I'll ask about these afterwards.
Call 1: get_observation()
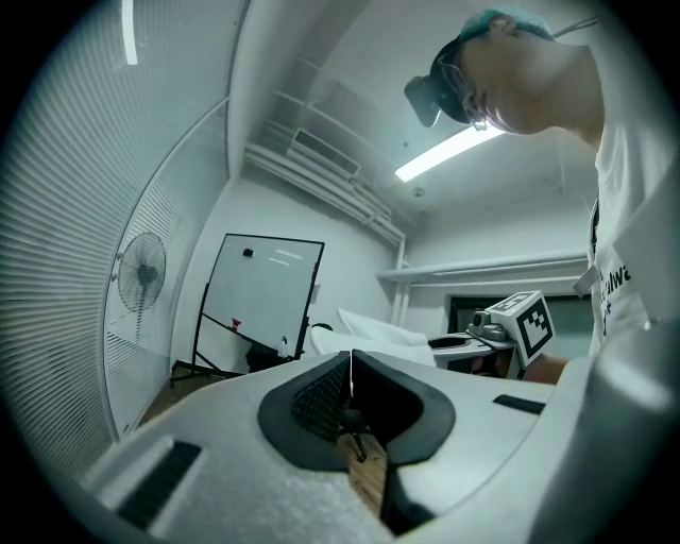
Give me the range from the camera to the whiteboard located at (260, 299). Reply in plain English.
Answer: The whiteboard located at (260, 299) lies at roughly 1.20m from the camera.
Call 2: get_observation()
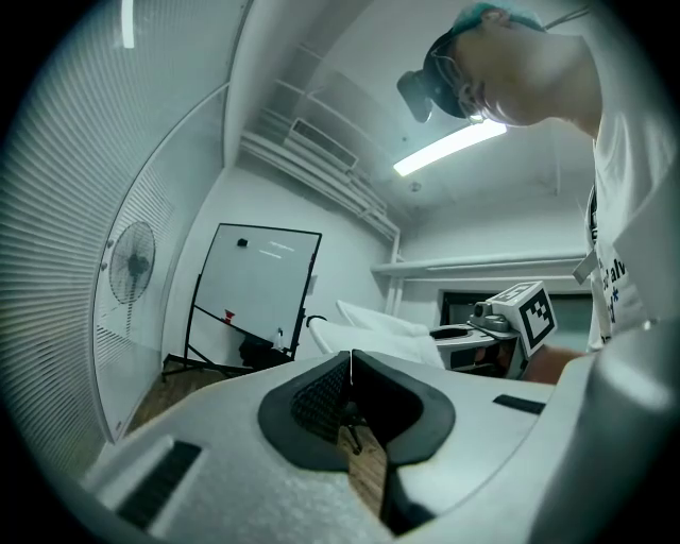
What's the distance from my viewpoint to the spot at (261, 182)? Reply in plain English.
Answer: The distance from the camera to the spot at (261, 182) is 1.88m.
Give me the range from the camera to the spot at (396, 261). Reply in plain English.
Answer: The spot at (396, 261) sits 2.75m from the camera.
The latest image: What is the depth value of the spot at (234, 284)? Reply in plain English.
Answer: The z-distance from the camera to the spot at (234, 284) is 1.20m.
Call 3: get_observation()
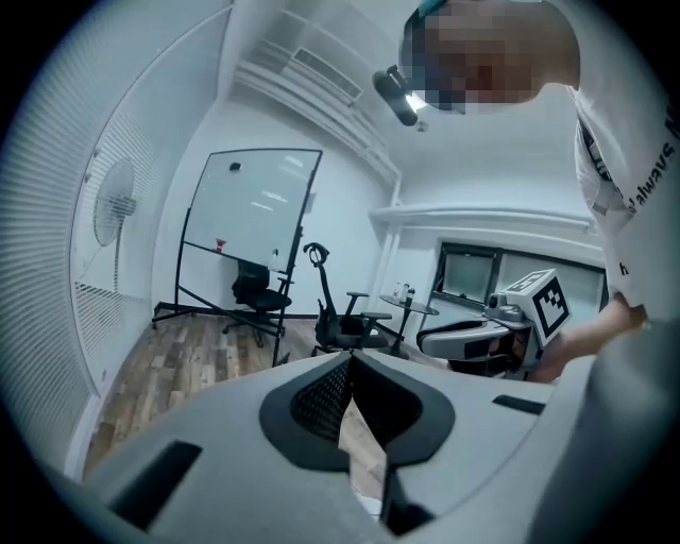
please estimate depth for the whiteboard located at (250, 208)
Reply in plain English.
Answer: The whiteboard located at (250, 208) appears at a camera distance of 1.02m.
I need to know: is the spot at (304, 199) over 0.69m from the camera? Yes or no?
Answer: yes
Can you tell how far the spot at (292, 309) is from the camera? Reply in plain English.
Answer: From the look of it, the spot at (292, 309) is 2.28m from the camera.
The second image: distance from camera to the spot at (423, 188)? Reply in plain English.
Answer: The camera's distance to the spot at (423, 188) comes out to 2.33m.
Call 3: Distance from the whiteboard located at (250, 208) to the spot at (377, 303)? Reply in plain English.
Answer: The spot at (377, 303) and the whiteboard located at (250, 208) are 2.57m apart.
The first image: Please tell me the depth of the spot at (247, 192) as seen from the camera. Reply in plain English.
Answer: The z-distance from the camera to the spot at (247, 192) is 1.84m.
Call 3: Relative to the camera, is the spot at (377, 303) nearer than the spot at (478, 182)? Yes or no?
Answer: no
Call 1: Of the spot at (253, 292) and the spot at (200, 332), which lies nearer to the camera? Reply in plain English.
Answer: Of the two, the spot at (253, 292) and the spot at (200, 332), the one nearest the camera is the spot at (253, 292).
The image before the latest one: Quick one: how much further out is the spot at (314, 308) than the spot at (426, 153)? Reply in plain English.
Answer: Along the viewing axis, the spot at (314, 308) lies beyond the spot at (426, 153) by 1.04m.
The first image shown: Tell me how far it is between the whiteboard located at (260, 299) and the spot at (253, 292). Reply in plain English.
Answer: The spot at (253, 292) lies at a distance from the whiteboard located at (260, 299) of about 0.09m.
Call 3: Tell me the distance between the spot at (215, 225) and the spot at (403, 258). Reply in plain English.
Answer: The direct distance between the spot at (215, 225) and the spot at (403, 258) works out to 2.66m.
